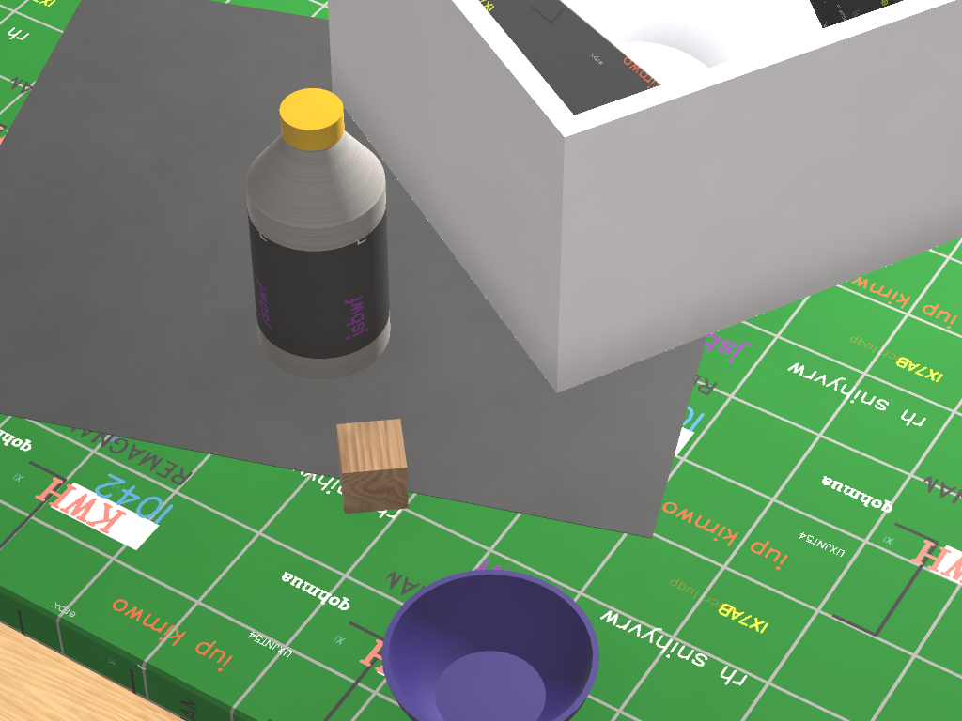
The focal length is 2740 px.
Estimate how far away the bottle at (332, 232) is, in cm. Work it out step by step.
Actual span ≈ 6.6 cm
Edges: (250, 236), (386, 230)
Span in the image = √((386 − 250)² + (236 − 230)²) = 136 px
Depth = focal length × actual span ÷ span in the image = 2740 × 6.6 ÷ 136 = 133.0 cm
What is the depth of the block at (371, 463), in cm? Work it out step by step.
Actual span ≈ 4.2 cm
Edges: (368, 422), (376, 510)
Span in the image = √((376 − 368)² + (510 − 422)²) = 88 px
Depth = focal length × actual span ÷ span in the image = 2740 × 4.2 ÷ 88 = 130.8 cm
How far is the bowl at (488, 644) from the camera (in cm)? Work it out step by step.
Actual span ≈ 9.5 cm
Edges: (382, 644), (597, 644)
Span in the image = 597 − 382 = 215 px
Depth = focal length × actual span ÷ span in the image = 2740 × 9.5 ÷ 215 = 121.1 cm
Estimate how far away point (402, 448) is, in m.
1.299
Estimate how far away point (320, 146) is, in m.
1.284
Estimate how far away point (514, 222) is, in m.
1.337
